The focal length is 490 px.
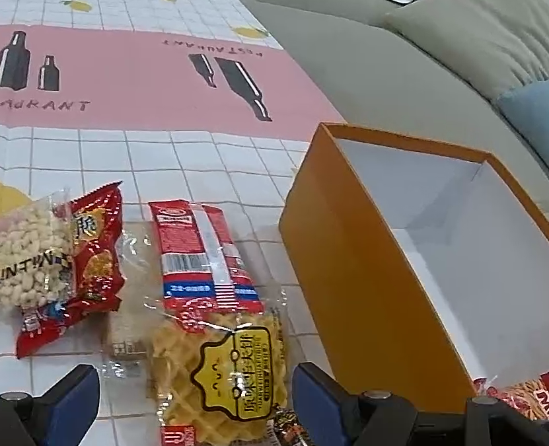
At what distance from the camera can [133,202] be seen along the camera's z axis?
0.40 meters

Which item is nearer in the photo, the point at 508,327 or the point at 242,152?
the point at 508,327

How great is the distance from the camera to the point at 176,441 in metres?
0.25

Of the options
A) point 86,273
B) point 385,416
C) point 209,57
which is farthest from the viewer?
point 209,57

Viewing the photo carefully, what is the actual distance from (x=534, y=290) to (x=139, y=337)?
34.1 centimetres

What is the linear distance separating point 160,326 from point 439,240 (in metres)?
0.33

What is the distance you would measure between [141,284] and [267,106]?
370 millimetres

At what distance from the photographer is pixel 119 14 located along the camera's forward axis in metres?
0.72

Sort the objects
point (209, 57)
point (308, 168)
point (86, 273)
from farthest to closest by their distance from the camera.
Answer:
1. point (209, 57)
2. point (308, 168)
3. point (86, 273)

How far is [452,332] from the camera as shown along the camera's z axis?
416mm

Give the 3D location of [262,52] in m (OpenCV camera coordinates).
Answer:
(-0.013, -0.269, 0.751)

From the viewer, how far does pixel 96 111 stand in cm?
49.1

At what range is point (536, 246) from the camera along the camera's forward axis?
1.326 feet

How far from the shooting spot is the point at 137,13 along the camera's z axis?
74.0cm

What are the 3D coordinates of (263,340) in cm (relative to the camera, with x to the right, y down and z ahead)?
(-0.5, 6.9, 28.6)

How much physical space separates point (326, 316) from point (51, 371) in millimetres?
195

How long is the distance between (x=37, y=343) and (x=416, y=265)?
13.54 inches

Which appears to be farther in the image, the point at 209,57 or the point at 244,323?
the point at 209,57

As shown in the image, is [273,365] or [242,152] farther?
[242,152]

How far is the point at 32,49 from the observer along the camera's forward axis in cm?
55.5

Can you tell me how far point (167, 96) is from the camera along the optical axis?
55.5cm

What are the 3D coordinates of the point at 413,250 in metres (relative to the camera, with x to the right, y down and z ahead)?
(0.139, 0.025, 0.478)

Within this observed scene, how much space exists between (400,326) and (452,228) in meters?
0.25
